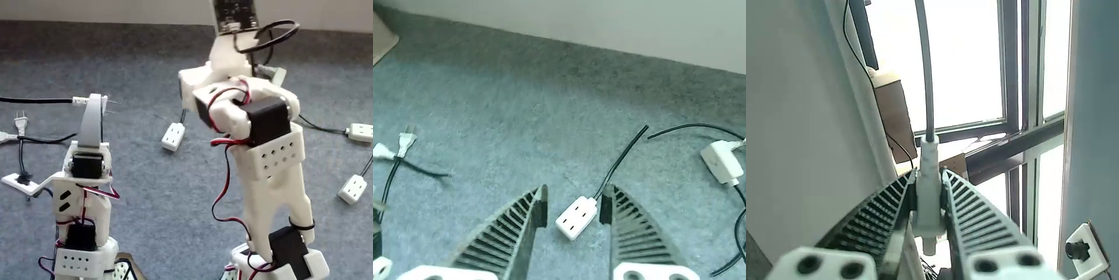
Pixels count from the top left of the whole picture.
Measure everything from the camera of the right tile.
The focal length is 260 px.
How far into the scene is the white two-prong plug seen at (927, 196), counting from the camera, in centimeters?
11.7 centimeters
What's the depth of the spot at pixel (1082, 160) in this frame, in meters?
0.562 meters
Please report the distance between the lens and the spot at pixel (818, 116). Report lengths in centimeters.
43.5 centimeters
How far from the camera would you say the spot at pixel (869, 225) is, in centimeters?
9.1 centimeters
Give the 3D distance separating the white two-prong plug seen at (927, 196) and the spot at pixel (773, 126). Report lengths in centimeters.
38.5 centimeters
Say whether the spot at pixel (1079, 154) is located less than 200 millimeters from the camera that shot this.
no
